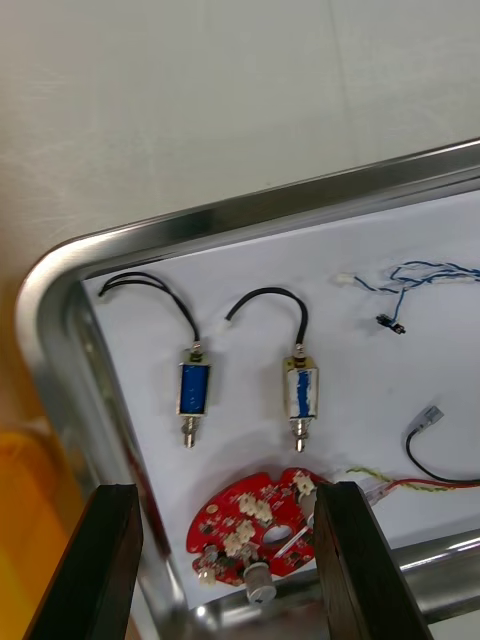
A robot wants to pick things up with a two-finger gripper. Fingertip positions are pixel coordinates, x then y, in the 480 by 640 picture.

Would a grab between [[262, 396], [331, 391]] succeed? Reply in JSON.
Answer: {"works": true}

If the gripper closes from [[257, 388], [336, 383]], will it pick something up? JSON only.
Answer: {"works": true}

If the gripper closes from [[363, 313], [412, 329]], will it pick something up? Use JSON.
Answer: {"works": true}

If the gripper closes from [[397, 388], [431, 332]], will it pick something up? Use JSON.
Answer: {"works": false, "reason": "misses"}

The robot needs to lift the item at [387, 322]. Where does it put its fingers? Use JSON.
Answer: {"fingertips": [[374, 345], [402, 299]]}

